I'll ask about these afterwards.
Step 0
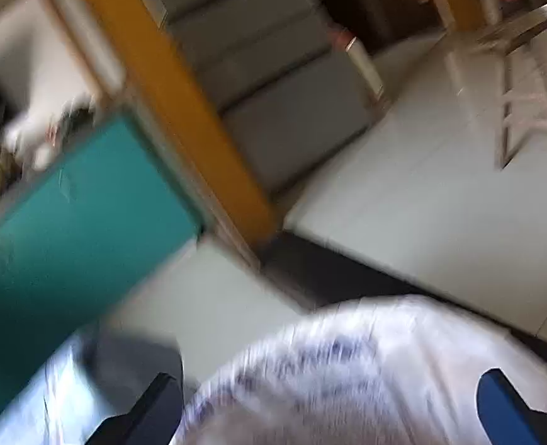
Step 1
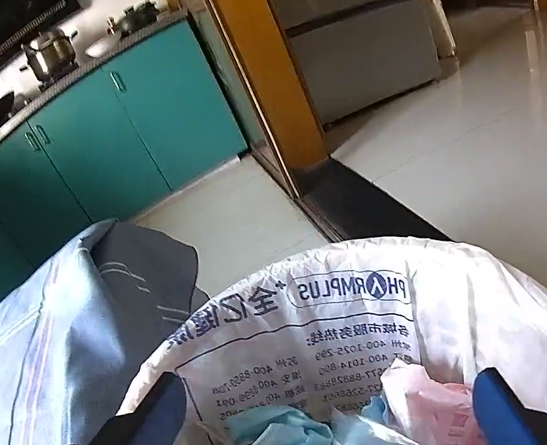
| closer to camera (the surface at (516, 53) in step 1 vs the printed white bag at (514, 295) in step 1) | printed white bag at (514, 295) in step 1 |
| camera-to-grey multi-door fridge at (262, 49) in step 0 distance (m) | 1.67 |
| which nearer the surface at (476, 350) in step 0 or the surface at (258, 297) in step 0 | surface at (476, 350) in step 0 |
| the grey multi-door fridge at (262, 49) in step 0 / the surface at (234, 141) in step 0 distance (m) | 0.45 |
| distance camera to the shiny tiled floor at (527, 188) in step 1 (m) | 0.91 |
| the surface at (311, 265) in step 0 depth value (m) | 1.25 |
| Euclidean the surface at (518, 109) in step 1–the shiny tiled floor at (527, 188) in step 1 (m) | 0.59 |
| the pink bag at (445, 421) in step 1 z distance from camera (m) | 0.23 |
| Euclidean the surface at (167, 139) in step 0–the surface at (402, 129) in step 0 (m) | 1.16 |
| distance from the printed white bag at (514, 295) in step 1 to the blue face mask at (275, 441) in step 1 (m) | 0.18 |
